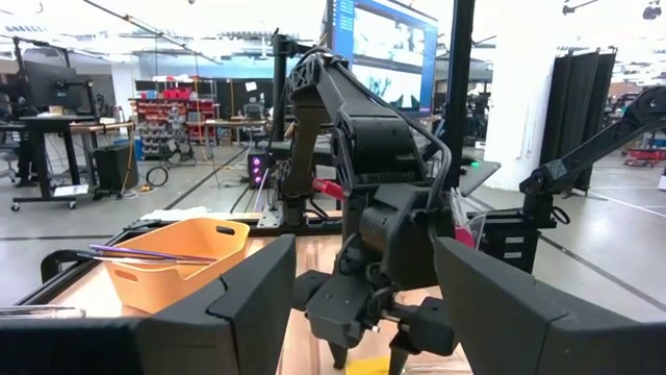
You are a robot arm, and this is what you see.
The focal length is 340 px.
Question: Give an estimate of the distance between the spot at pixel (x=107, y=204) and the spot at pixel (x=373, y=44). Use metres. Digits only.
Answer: 3.24

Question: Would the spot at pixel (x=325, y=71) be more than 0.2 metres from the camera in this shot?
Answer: yes

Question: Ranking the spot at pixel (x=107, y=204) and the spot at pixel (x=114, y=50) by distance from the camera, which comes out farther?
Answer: spot at pixel (x=114, y=50)

